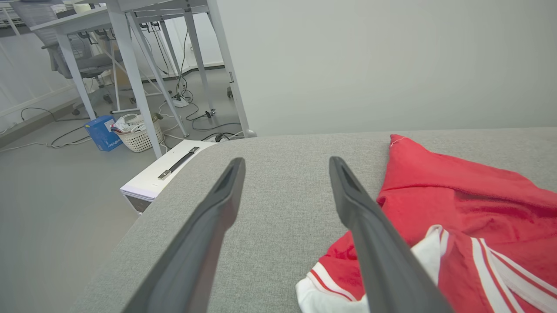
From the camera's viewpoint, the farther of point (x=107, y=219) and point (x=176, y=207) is point (x=107, y=219).
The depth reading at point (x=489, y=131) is 38.3 centimeters.
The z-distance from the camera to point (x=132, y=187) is 72.5 centimeters.
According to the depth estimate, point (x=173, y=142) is 134.5 centimeters from the camera.
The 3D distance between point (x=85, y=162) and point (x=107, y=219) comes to 72.6 centimeters.
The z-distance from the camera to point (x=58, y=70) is 173.1 centimeters.
